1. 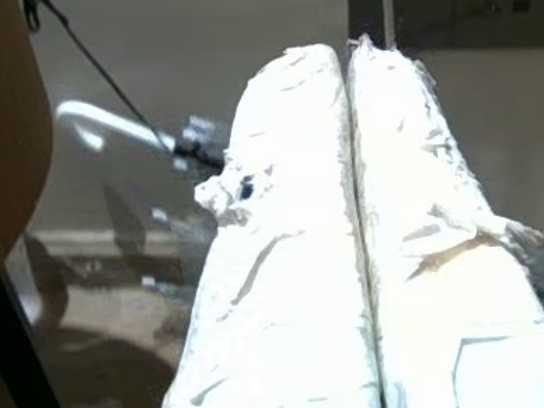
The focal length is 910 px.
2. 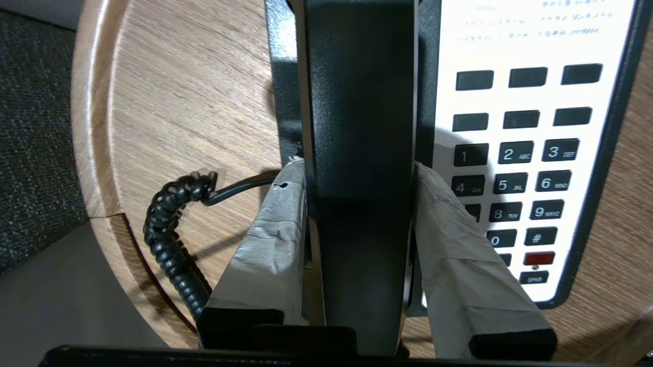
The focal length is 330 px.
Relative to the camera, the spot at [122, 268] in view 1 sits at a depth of forty inches.
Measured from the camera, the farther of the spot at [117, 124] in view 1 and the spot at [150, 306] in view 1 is the spot at [150, 306] in view 1.
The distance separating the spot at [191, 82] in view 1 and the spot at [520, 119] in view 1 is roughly twelve inches.
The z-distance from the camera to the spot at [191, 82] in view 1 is thirty-three inches.
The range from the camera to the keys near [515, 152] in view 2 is six inches.
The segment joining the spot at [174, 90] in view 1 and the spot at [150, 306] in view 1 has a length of eleven inches.
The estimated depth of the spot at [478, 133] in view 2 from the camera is six inches.
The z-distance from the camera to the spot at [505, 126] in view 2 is six inches.
